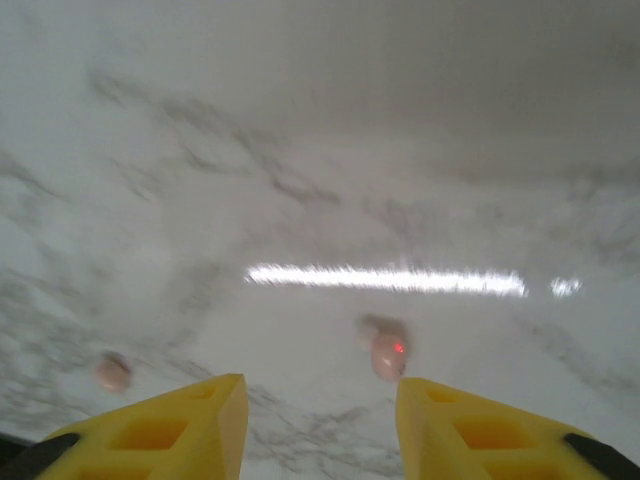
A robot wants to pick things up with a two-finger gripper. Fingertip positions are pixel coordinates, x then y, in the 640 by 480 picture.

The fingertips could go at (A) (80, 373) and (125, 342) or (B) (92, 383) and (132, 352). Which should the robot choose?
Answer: B

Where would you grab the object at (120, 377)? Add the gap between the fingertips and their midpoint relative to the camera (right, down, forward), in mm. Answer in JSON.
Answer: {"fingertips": [[90, 378], [143, 367]], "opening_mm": 53, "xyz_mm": [-129, 82, 248]}

